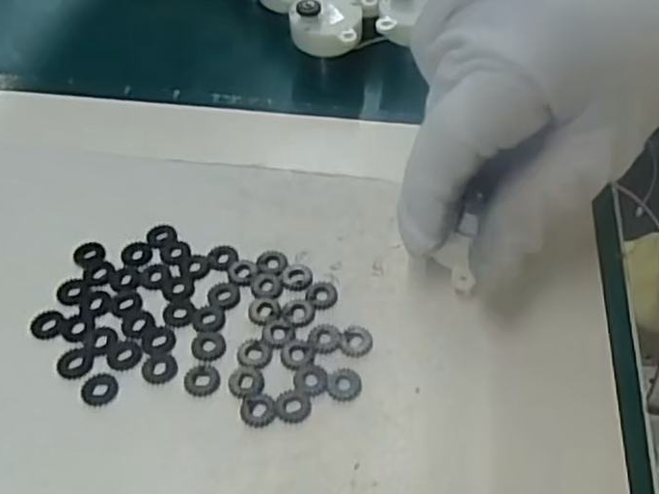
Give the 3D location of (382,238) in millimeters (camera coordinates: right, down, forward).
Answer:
(20, -3, 250)

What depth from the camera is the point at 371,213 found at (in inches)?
10.13

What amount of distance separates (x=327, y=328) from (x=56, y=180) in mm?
130

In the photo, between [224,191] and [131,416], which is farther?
[224,191]

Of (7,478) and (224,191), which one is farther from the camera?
(224,191)

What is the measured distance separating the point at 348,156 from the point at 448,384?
0.109 meters

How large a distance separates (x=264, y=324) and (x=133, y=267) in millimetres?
53

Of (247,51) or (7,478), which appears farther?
(247,51)

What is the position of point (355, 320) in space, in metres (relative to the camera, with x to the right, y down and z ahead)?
(0.009, 0.024, 0.226)

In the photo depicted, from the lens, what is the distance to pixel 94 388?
213mm

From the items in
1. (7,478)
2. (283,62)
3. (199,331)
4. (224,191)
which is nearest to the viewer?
(7,478)

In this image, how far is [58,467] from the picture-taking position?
0.198m

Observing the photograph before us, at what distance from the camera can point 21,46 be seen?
0.333 meters

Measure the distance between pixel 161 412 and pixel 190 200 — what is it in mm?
88

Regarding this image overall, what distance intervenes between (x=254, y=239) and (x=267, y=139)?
54 millimetres

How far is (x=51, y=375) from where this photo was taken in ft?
0.709

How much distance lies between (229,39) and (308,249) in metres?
0.143

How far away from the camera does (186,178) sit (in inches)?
10.70

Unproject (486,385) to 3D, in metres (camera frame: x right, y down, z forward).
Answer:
(0.049, 0.043, 0.209)

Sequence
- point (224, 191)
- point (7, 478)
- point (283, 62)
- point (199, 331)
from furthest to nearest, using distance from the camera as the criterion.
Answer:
point (283, 62)
point (224, 191)
point (199, 331)
point (7, 478)

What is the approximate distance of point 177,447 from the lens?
200 mm

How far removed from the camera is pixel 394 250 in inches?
9.67

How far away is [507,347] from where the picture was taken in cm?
21.6
